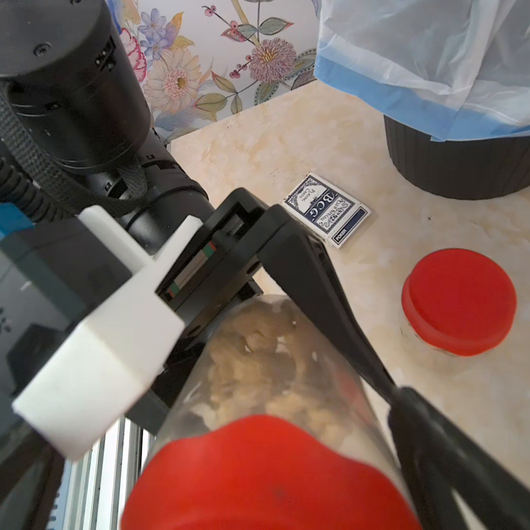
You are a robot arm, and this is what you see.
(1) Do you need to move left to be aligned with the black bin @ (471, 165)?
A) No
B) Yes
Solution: A
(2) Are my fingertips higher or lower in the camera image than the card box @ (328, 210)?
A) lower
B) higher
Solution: A
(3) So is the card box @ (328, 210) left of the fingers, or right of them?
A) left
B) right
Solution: B
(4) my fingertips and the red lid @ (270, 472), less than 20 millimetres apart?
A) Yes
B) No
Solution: B
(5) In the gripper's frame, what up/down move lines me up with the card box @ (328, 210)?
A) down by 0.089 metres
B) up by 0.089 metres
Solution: A
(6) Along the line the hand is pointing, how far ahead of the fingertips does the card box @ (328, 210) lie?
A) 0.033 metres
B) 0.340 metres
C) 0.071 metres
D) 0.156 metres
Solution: B
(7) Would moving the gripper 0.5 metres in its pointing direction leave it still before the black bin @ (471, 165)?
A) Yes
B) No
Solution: B
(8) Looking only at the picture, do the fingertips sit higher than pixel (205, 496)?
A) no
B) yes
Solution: B
